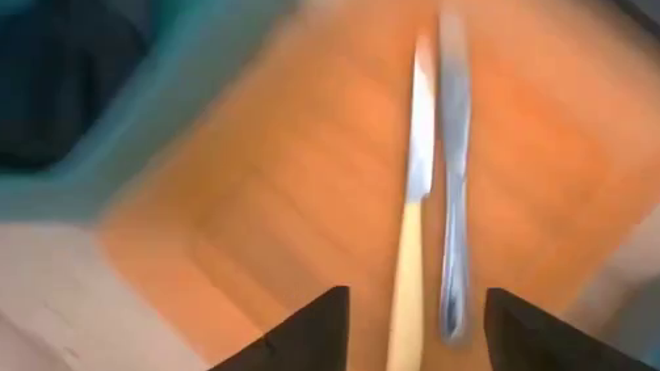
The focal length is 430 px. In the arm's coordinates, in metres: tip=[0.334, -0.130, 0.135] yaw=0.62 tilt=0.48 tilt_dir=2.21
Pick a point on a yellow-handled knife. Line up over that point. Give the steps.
Yellow-handled knife: at (408, 302)
Going straight down, the gripper lands at: (405, 294)
Gap right in the picture ~ 0.002 m
Gap up in the picture ~ -0.004 m
Picture right, in the arm's axes = (cos(yaw), sin(yaw)) = (cos(0.62), sin(0.62)) = (0.814, 0.581)
Picture up, in the arm's axes = (-sin(yaw), cos(yaw)) = (-0.581, 0.814)
Move = gap right * picture right + gap up * picture up = 0.002 * (0.814, 0.581) + (-0.004) * (-0.581, 0.814) = (0.004, -0.002) m
Goal = tip + move = (0.334, -0.130) + (0.004, -0.002) = (0.338, -0.132) m
Length of the move = sqrt(0.004**2 + (-0.002)**2) = 0.004 m
Lined up before the move (within 0.02 m)? 0.004 < 0.02, so yes
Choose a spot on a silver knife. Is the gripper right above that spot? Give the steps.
Silver knife: at (454, 190)
Going straight down, the gripper lands at: (405, 294)
Gap right in the picture ~ 0.031 m
Gap up in the picture ~ 0.062 m
Picture right, in the arm's axes = (cos(yaw), sin(yaw)) = (cos(0.62), sin(0.62)) = (0.814, 0.581)
Picture up, in the arm's axes = (-sin(yaw), cos(yaw)) = (-0.581, 0.814)
Move = gap right * picture right + gap up * picture up = 0.031 * (0.814, 0.581) + 0.062 * (-0.581, 0.814) = (-0.011, 0.068) m
Goal = tip + move = (0.334, -0.130) + (-0.011, 0.068) = (0.323, -0.062) m
Length of the move = sqrt((-0.011)**2 + 0.068**2) = 0.069 m
Lined up (within 0.02 m)? 0.069 >= 0.02, so no
